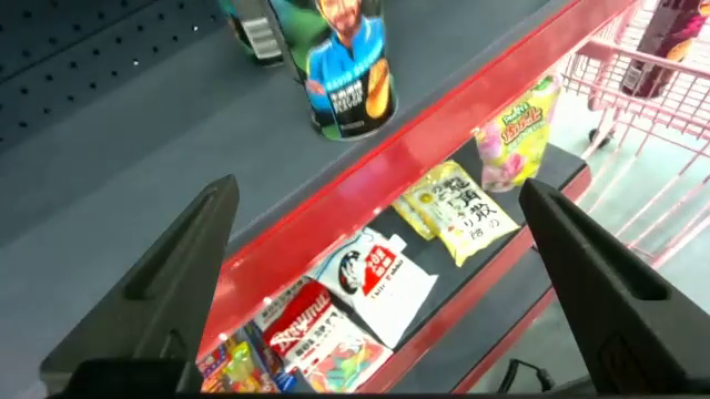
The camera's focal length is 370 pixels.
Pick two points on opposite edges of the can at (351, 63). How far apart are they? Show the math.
Physical size ≈ 5.7 cm
Endpoints: (294, 72), (388, 58)
Size in pixels = √((388 - 294)² + (72 - 58)²) = 95 px
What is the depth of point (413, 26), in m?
0.319
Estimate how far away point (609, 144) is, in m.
1.278
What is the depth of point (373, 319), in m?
0.582
